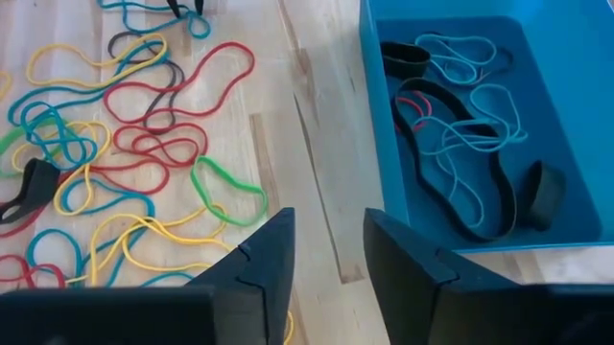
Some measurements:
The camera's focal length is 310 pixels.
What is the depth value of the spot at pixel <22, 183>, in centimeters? Approximately 23.1 centimetres.
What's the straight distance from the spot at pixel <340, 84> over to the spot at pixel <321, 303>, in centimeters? Straight line: 18.8 centimetres.
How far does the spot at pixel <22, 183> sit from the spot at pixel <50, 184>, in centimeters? About 1.6 centimetres apart.
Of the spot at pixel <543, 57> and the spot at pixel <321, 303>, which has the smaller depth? Should be the spot at pixel <321, 303>.
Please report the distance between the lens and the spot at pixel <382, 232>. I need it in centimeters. 8.8 centimetres.
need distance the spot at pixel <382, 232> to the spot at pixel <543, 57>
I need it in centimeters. About 31.3 centimetres apart.
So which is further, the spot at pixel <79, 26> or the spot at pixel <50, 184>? I'd go with the spot at pixel <79, 26>.
